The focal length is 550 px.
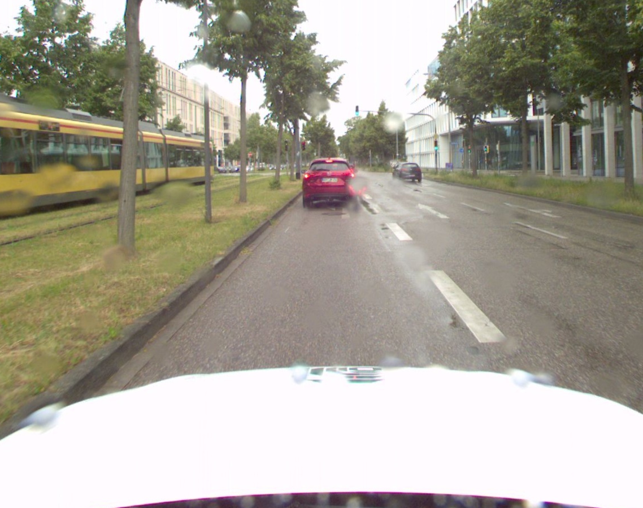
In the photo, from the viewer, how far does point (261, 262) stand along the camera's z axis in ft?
28.1

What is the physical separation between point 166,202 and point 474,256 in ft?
48.8

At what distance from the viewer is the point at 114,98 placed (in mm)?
34758

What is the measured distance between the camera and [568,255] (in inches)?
339

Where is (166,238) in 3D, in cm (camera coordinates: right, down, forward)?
(-281, -31, 1012)

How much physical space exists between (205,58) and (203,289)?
9.53 meters

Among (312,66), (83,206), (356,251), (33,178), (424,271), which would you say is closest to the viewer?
(424,271)

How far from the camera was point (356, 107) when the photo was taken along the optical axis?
45885 mm

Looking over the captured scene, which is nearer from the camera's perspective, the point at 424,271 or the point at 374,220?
the point at 424,271

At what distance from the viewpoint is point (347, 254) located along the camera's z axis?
9.00 metres

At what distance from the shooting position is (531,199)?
20.4 metres

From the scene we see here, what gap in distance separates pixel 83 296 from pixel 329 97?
3258 centimetres

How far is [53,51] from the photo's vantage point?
2761 cm

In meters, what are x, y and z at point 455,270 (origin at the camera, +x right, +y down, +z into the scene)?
(1.82, 0.19, 7.53)

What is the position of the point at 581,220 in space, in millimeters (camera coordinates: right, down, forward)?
(6414, -845, 13459)

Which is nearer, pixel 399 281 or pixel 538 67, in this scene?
pixel 399 281

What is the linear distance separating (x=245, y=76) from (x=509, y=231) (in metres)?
8.96

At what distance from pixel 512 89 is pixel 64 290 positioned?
25.2m

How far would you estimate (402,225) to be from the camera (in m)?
13.1

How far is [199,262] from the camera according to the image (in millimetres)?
7535

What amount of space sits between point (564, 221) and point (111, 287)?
10907 mm

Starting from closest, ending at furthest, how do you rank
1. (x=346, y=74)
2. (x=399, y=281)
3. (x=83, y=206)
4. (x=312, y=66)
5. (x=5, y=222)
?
(x=399, y=281), (x=5, y=222), (x=83, y=206), (x=312, y=66), (x=346, y=74)
